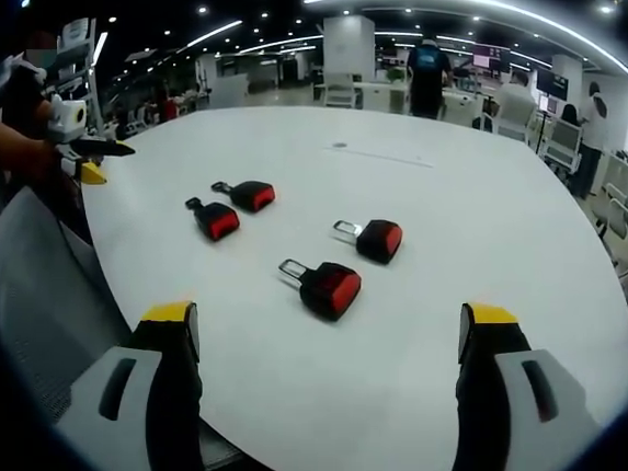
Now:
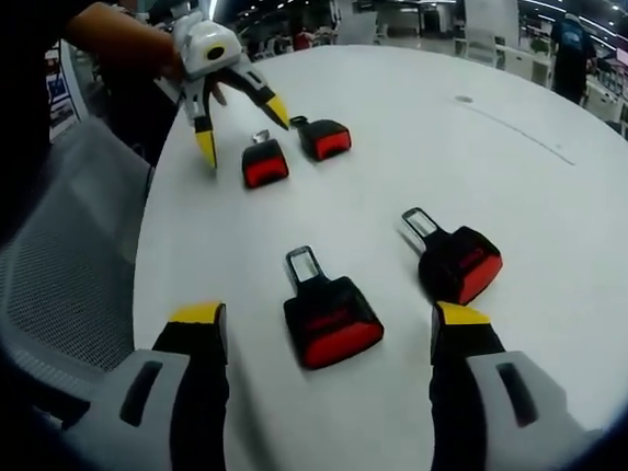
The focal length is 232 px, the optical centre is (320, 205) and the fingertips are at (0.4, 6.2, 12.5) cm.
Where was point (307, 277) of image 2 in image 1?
[301, 272]
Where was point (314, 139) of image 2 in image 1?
[249, 196]
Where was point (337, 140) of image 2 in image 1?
[265, 194]
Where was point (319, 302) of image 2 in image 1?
[320, 278]
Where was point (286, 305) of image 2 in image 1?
[301, 290]
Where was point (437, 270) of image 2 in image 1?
[369, 242]
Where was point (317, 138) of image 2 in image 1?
[252, 195]
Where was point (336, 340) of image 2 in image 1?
[342, 289]
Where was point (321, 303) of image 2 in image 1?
[321, 278]
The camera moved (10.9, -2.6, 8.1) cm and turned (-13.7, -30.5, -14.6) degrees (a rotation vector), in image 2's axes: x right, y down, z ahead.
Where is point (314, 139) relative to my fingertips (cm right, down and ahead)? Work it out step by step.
Same point in image 1: (249, 196)
Lens distortion: small
With the camera's turn undone = (249, 196) rotated by (13.7, 30.5, 14.6) degrees = (387, 136)
Disparity in x = 387 - 314 = 73 px
Pixels from centre = 387 - 320 = 67 px
Depth = (focal length · move right - pixels from centre · move ahead) / disparity = (232 · 10.9 - 67 · 8.1) / 73 = (2528.8 - 542.7) / 73 = 1986.1 / 73 = 27.2 cm
Right of the camera ≈ -0.8 cm
Down from the camera ≈ -8.0 cm
From the fingertips = (right, down, depth) - fingertips = (-0.8, -8.0, 27.2) - (0.4, 6.2, 12.5) = (-1.2, -14.2, 14.7) cm
If I closed now, would that point be between the fingertips? no
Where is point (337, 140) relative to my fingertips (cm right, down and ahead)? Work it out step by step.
Same point in image 1: (265, 194)
Lens distortion: small
With the camera's turn undone = (265, 194) rotated by (13.7, 30.5, 14.6) degrees = (404, 137)
Disparity in x = 404 - 337 = 67 px
Pixels from centre = 404 - 320 = 84 px
Depth = (focal length · move right - pixels from centre · move ahead) / disparity = (232 · 10.9 - 84 · 8.1) / 67 = (2528.8 - 680.4) / 67 = 1848.4 / 67 = 27.6 cm
Right of the camera ≈ 2.0 cm
Down from the camera ≈ -7.9 cm
From the fingertips = (right, down, depth) - fingertips = (2.0, -7.9, 27.6) - (0.4, 6.2, 12.5) = (1.6, -14.1, 15.1) cm
If I closed now, would that point be between the fingertips? no
